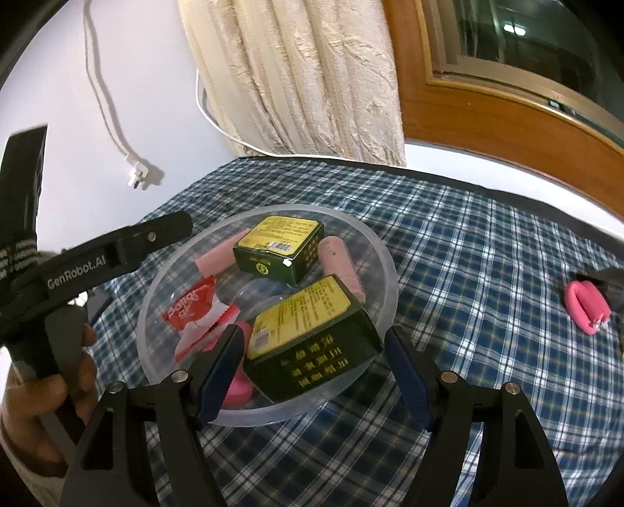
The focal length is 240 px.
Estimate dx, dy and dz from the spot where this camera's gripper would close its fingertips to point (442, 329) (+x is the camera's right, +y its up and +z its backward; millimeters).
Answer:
(89, -10, -18)

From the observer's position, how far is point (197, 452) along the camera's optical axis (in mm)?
41

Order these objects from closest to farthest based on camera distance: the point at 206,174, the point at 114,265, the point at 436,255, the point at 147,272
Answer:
the point at 114,265, the point at 436,255, the point at 147,272, the point at 206,174

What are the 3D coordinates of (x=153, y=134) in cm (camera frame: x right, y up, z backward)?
(-33.3, 26.9, -36.1)

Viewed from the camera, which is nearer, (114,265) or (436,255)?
(114,265)

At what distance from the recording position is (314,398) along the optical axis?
0.350 feet

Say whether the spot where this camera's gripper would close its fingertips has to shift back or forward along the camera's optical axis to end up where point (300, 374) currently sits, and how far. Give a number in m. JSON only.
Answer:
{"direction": "back", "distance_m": 0.027}

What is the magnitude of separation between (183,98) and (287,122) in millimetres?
269

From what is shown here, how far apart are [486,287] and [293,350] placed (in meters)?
0.168

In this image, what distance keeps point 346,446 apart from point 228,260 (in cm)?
16.8

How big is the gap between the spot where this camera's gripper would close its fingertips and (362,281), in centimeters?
6.4

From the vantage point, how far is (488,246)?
196 millimetres

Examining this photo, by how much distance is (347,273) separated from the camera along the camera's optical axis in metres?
0.171

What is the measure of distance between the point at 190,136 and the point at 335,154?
0.332 metres

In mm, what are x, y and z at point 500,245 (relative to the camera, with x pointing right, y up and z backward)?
(194, 19, -193)

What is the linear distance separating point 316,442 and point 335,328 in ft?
0.242

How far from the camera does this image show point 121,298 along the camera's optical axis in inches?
8.81

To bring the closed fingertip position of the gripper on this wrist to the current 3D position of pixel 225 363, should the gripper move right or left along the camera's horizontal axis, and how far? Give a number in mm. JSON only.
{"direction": "left", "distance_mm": 37}

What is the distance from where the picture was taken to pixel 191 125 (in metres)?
0.419

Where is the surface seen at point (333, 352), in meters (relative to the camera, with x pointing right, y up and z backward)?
(0.009, -0.040, -0.103)

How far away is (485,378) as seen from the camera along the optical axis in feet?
0.369

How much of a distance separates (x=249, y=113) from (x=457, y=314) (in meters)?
0.433

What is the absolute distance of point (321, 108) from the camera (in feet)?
1.024

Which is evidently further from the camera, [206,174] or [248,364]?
[206,174]

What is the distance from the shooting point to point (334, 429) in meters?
0.113

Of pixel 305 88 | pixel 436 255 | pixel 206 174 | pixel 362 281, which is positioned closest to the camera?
pixel 362 281
